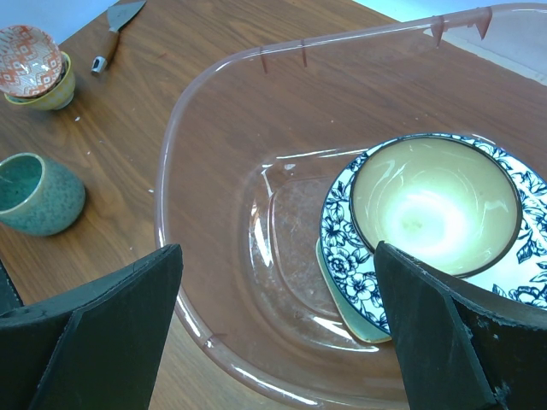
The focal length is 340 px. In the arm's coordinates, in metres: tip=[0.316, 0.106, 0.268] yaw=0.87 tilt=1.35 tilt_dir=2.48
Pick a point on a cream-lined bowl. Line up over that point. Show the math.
Cream-lined bowl: at (433, 196)
Going straight down, the gripper lands at: (318, 327)
Gap right in the image ≈ 0.120 m
Gap up in the image ≈ 0.100 m
Image right, in the arm's axes = (cos(yaw), sin(yaw)) = (cos(0.87), sin(0.87)) = (0.645, 0.764)
Image up, in the arm's axes = (-sin(yaw), cos(yaw)) = (-0.764, 0.645)
Move = gap right × image right + gap up × image up = 0.120 × (0.645, 0.764) + 0.100 × (-0.764, 0.645) = (0.001, 0.156) m
New position = tip + move = (0.316, 0.106) + (0.001, 0.156) = (0.317, 0.262) m
Length of the move = √(0.001² + 0.156²) = 0.156 m
Lined up to begin with (within 0.02 m)? 0.156 ≥ 0.02, so no
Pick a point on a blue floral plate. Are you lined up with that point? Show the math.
Blue floral plate: at (515, 278)
Going straight down, the gripper lands at: (318, 327)
Gap right in the image ≈ 0.177 m
Gap up in the image ≈ 0.025 m
Image right, in the arm's axes = (cos(yaw), sin(yaw)) = (cos(0.87), sin(0.87)) = (0.645, 0.764)
Image up, in the arm's axes = (-sin(yaw), cos(yaw)) = (-0.764, 0.645)
Move = gap right × image right + gap up × image up = 0.177 × (0.645, 0.764) + 0.025 × (-0.764, 0.645) = (0.095, 0.151) m
New position = tip + move = (0.316, 0.106) + (0.095, 0.151) = (0.411, 0.257) m
Length of the move = √(0.095² + 0.151²) = 0.178 m
Lined up (within 0.02 m)? 0.178 ≥ 0.02, so no
